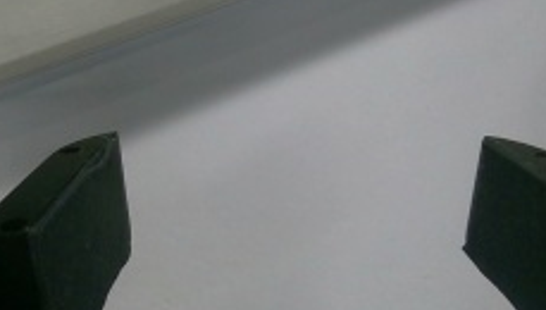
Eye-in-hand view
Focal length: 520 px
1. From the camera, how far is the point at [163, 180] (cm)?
20.1 centimetres
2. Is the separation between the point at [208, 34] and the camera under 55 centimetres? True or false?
true
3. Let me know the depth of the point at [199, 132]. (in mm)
215 millimetres
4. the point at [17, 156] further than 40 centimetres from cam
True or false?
false
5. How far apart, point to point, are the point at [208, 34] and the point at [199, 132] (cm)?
5.3 centimetres
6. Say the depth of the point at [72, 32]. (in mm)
210 millimetres
